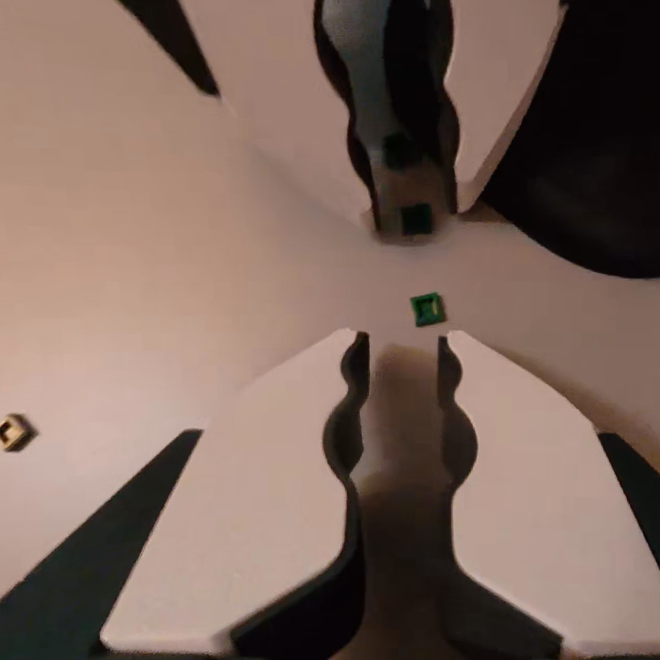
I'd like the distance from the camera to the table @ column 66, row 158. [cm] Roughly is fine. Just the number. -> 19
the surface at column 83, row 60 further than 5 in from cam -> yes
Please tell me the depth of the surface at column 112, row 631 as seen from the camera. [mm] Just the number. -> 64
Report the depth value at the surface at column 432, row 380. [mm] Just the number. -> 151
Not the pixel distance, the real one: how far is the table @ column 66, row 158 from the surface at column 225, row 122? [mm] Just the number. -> 49
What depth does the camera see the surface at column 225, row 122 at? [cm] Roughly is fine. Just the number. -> 18
